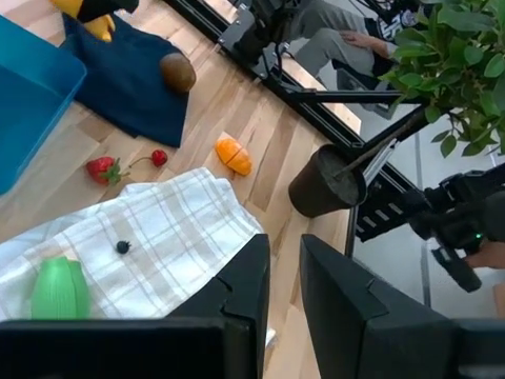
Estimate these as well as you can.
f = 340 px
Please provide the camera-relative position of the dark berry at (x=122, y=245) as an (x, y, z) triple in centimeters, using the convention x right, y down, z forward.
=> (-15.2, 5.9, 38.0)
